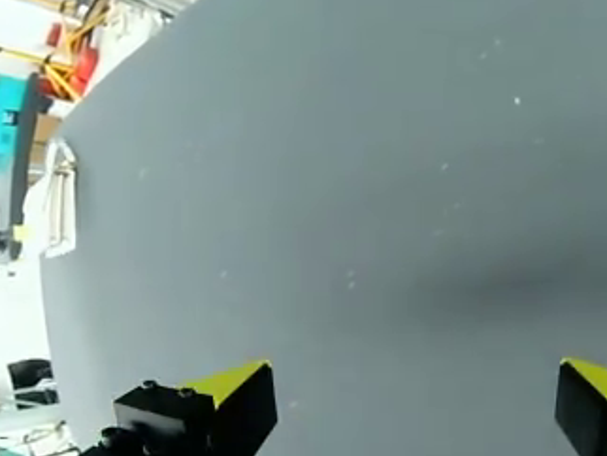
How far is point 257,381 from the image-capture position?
113 mm

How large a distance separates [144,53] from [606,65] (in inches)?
21.12

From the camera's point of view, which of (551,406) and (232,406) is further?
(551,406)

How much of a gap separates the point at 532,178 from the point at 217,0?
379mm

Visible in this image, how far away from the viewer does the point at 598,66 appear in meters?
0.166

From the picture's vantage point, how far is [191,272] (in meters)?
0.375

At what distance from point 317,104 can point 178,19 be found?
0.958ft

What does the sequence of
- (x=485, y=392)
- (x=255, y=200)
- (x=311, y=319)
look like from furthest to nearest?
(x=255, y=200), (x=311, y=319), (x=485, y=392)

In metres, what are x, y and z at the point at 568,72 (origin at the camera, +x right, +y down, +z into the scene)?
(0.146, -0.091, 0.178)

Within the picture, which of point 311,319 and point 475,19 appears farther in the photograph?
point 311,319

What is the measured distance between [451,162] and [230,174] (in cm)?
19.4

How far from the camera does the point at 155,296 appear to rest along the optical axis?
1.377 feet

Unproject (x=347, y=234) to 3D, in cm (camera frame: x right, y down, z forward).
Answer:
(2.9, 0.4, 26.5)

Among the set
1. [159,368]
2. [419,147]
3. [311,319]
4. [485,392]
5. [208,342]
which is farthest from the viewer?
[159,368]

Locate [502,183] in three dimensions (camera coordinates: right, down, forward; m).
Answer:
(0.110, -0.025, 0.202)

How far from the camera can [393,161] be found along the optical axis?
0.247 metres

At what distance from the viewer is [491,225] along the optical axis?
0.206m

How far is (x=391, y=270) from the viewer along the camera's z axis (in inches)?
9.63

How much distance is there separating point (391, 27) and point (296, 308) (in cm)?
21.4

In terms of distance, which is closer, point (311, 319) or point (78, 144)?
point (311, 319)

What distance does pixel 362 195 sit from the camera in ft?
0.851

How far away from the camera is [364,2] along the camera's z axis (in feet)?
0.881

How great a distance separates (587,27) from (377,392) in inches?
10.65
